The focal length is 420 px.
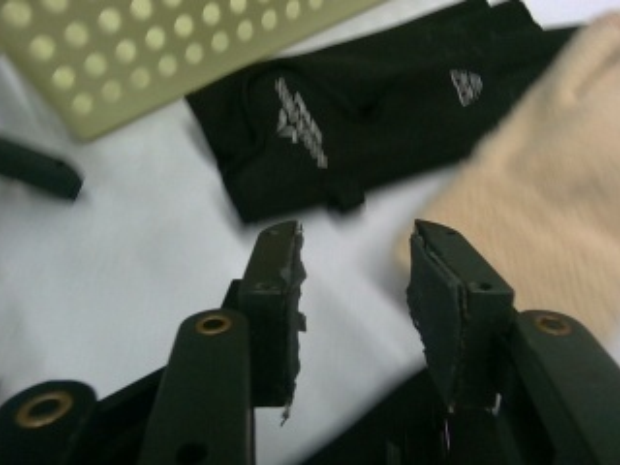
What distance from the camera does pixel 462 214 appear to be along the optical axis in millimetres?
145

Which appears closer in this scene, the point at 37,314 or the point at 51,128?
the point at 37,314

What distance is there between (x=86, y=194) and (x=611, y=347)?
0.223 metres

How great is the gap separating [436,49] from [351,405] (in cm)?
17.1

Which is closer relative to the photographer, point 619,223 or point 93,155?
point 619,223

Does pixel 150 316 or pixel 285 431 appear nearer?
pixel 285 431

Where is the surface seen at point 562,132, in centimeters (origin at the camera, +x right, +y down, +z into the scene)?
(9.3, -3.7, 15.1)

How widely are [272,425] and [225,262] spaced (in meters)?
0.066

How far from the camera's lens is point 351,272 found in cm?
16.5

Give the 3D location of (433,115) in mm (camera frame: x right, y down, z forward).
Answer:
(56, -54, 191)

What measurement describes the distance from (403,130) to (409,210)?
3.9 cm

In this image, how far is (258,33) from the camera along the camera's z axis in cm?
22.0

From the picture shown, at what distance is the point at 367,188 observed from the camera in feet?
0.596

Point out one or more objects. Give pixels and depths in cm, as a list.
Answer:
- cream glove [589,194]: 13.9 cm
- yellow-green perforated basket [154,49]: 19.4 cm

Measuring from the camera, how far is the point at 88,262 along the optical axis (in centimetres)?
18.1

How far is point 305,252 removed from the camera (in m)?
0.172

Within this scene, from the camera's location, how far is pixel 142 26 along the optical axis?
18.4cm

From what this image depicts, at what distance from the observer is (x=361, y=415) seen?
13.8cm
